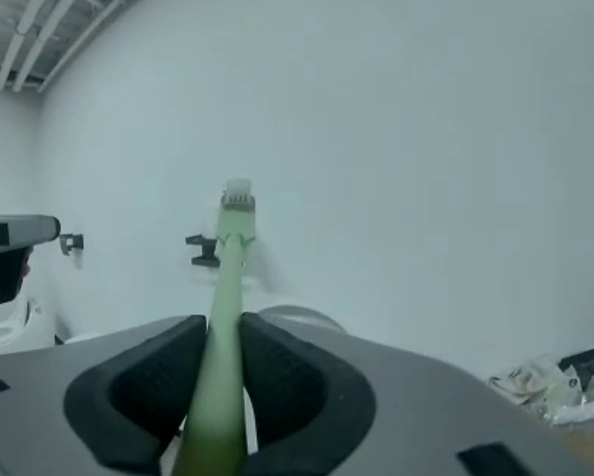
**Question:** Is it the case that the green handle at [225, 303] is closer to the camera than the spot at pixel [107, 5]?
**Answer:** Yes.

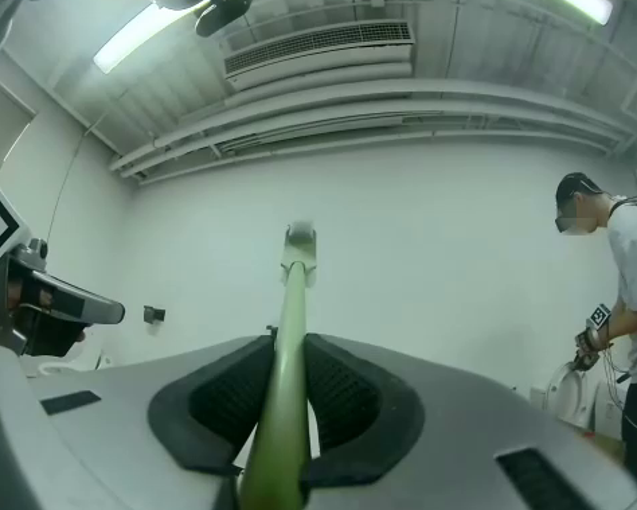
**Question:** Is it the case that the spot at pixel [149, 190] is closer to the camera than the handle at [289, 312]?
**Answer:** No.

